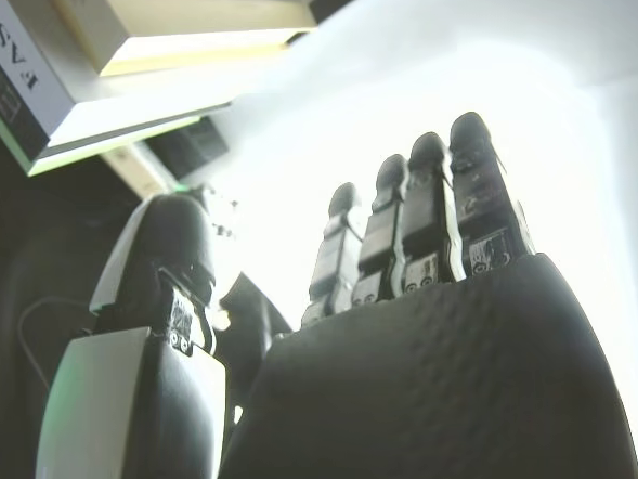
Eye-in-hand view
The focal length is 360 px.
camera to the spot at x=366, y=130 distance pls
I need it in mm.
Approx. 476 millimeters

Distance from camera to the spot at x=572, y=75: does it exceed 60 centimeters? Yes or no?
No

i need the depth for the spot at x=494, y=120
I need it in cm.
Approx. 38.9 centimeters

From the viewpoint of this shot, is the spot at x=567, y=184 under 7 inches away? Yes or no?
No

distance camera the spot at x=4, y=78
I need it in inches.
Approx. 7.3 inches

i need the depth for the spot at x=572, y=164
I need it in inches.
Approx. 14.6 inches

